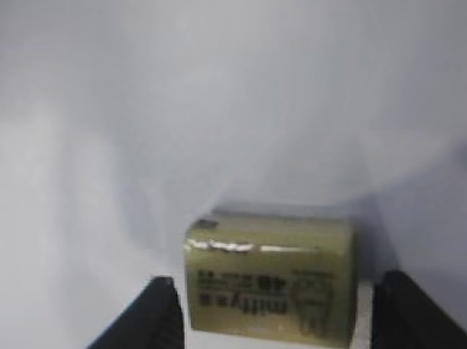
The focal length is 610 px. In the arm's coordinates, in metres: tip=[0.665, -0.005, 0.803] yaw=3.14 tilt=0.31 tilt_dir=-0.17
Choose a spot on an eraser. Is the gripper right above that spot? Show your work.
Eraser: at (270, 280)
Where the gripper would land: (275, 292)
Gap right in the picture ≈ 0.003 m
Gap up in the picture ≈ 0.010 m
Picture right, in the arm's axes = (cos(yaw), sin(yaw)) = (cos(3.14), sin(3.14)) = (-1.000, 0.002)
Picture up, in the arm's axes = (-sin(yaw), cos(yaw)) = (-0.002, -1.000)
Move = gap right × picture right + gap up × picture up = 0.003 × (-1.000, 0.002) + 0.010 × (-0.002, -1.000) = (-0.003, -0.010) m
New position = tip + move = (0.665, -0.005) + (-0.003, -0.010) = (0.662, -0.015) m
Length of the move = √((-0.003)² + (-0.010)²) = 0.010 m
Lined up (within 0.02 m)? 0.010 < 0.02, so yes
